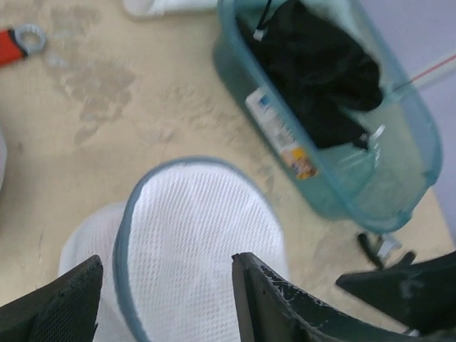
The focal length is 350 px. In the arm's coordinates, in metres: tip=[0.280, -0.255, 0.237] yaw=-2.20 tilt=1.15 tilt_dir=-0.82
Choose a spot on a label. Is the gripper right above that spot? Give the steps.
Label: pixel (277, 131)
Spot straight below the gripper: (129, 273)
Offset right in the picture ≈ 0.200 m
Offset up in the picture ≈ 0.185 m
Picture right, in the arm's axes = (cos(yaw), sin(yaw)) = (cos(-2.20), sin(-2.20)) = (-0.589, -0.808)
Picture up, in the arm's axes = (-sin(yaw), cos(yaw)) = (0.808, -0.589)
Move = offset right × picture right + offset up × picture up = 0.200 × (-0.589, -0.808) + 0.185 × (0.808, -0.589) = (0.032, -0.271) m
New position = tip + move = (0.280, -0.255) + (0.032, -0.271) = (0.312, -0.526) m
Length of the move = √(0.032² + (-0.271)²) = 0.273 m
Lined up (within 0.02 m)? 0.273 ≥ 0.02, so no
